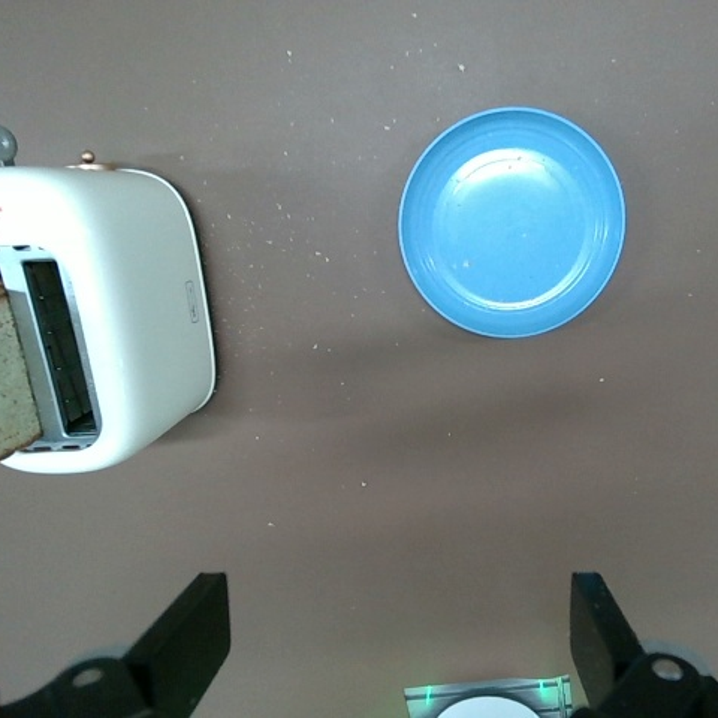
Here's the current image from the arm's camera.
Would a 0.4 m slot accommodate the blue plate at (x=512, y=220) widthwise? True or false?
True.
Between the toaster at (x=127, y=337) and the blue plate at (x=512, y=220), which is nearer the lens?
toaster
